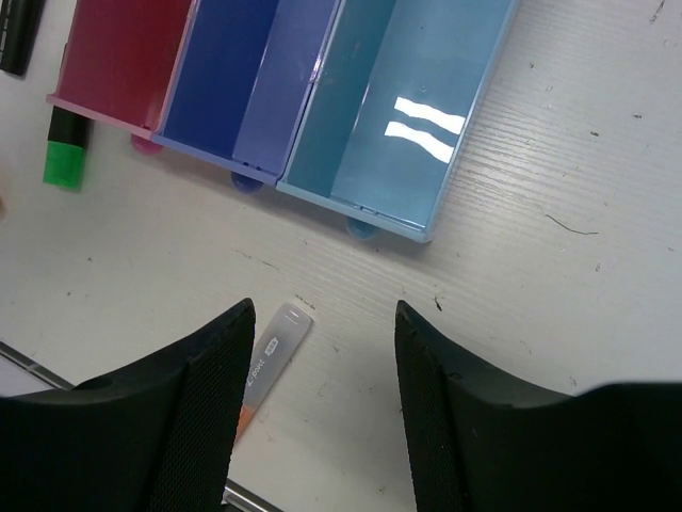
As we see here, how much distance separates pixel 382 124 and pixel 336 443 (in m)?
0.206

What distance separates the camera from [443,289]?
251 mm

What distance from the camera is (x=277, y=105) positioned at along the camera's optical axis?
27.0 centimetres

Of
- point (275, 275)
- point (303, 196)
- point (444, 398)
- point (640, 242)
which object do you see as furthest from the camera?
point (275, 275)

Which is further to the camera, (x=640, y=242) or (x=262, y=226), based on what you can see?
(x=262, y=226)

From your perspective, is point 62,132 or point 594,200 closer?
point 594,200

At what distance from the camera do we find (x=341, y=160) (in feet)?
0.857

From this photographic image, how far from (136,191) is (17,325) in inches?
6.40

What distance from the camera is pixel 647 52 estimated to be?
21.8 cm

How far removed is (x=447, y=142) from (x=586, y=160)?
7.6 centimetres

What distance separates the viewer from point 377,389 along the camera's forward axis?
0.869 ft

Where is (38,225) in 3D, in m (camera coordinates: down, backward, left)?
(-0.030, -0.331, 0.243)

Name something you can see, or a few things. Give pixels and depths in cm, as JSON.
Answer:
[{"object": "grey-orange marker", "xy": [272, 353], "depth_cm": 27.7}]

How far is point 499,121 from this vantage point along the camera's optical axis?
0.784 ft

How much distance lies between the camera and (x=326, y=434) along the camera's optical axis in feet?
0.904

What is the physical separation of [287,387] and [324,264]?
8.8 centimetres

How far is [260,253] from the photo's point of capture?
0.281 metres

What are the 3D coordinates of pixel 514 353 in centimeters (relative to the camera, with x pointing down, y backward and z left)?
(5.3, -24.3, -10.1)
